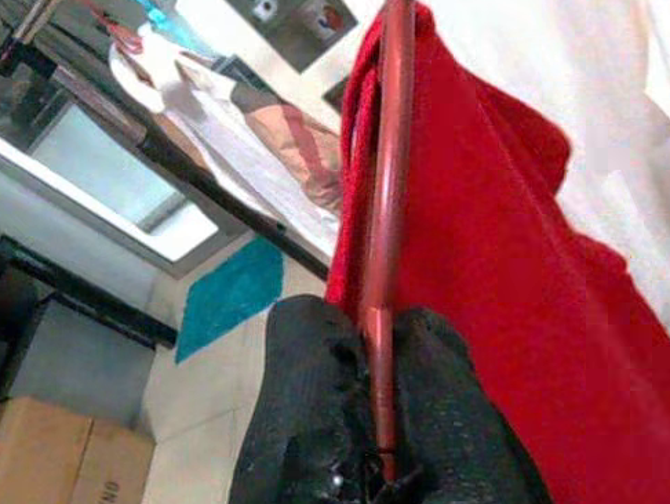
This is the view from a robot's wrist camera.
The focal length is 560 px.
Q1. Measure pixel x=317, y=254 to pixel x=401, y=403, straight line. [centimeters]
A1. 68.1 cm

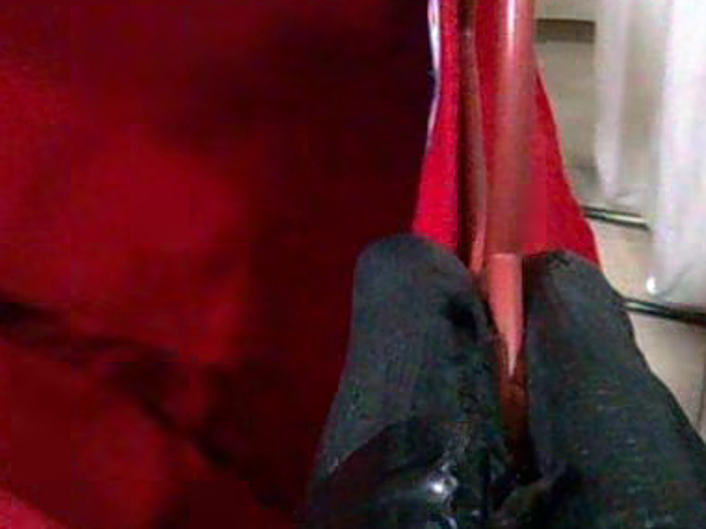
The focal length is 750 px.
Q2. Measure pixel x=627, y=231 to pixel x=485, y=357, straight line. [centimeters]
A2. 93.2 cm

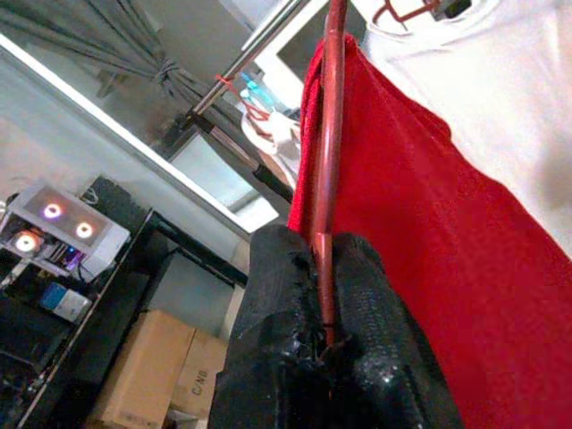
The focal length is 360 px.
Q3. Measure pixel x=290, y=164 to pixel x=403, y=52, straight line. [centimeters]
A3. 26.2 cm

